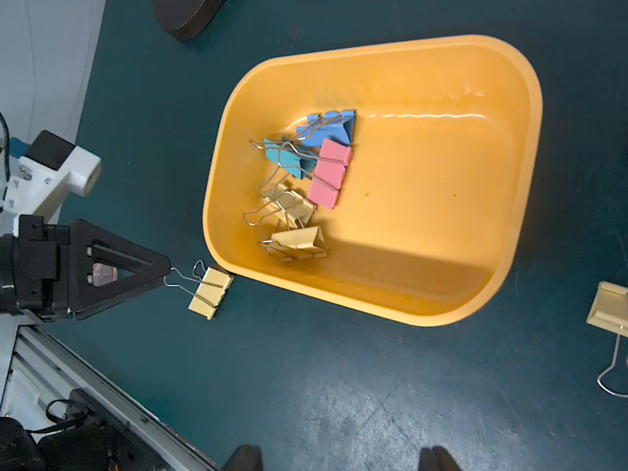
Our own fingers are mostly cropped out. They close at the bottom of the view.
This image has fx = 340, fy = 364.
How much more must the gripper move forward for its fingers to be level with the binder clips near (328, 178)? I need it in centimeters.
about 24 cm

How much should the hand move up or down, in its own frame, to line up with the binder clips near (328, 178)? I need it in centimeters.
up 2 cm

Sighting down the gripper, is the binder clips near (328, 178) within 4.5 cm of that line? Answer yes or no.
yes

